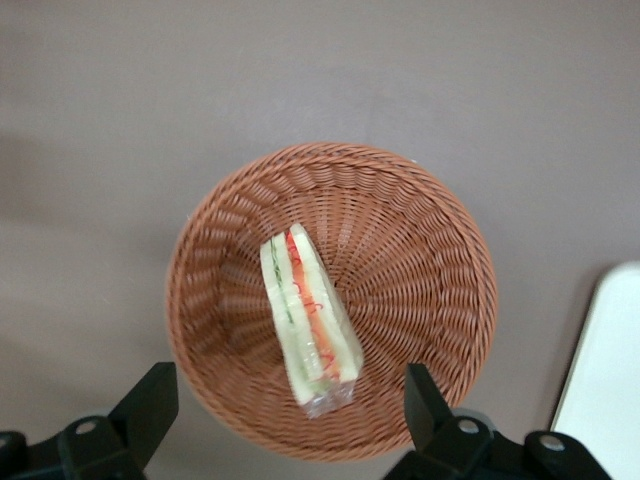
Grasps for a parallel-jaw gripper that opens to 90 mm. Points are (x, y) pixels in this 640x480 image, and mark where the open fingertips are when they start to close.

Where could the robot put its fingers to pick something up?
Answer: [[275, 350], [352, 320]]

